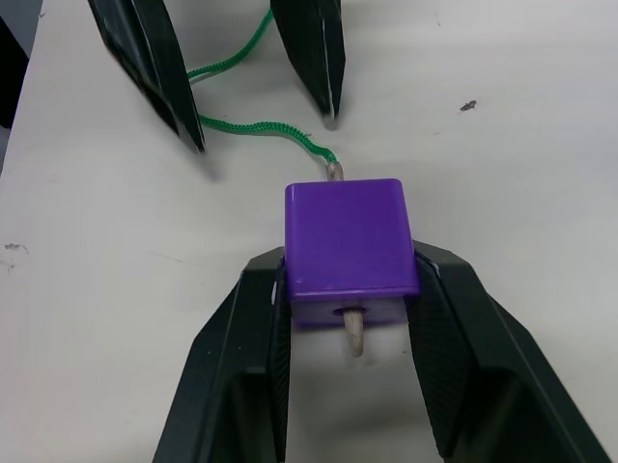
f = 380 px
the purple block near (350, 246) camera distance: 8 centimeters
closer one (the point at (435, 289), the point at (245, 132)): the point at (435, 289)
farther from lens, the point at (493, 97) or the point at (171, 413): the point at (493, 97)
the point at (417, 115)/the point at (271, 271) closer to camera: the point at (271, 271)
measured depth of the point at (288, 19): 13 centimeters
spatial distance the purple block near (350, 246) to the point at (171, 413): 5 centimeters
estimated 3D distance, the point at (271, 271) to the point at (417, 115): 9 centimeters
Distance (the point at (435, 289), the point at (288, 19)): 11 centimeters
